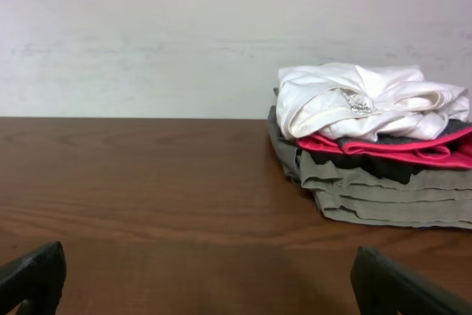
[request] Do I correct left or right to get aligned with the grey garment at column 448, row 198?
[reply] Right.
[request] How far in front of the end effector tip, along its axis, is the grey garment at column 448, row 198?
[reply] Approx. 206 mm.
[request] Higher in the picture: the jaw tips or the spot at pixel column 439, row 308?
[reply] The jaw tips.
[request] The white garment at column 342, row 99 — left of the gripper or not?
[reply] No.
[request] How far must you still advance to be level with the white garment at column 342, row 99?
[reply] Approx. 290 mm.
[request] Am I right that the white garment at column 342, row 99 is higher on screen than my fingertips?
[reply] Yes.
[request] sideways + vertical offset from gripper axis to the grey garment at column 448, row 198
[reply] Right by 266 mm, down by 101 mm.
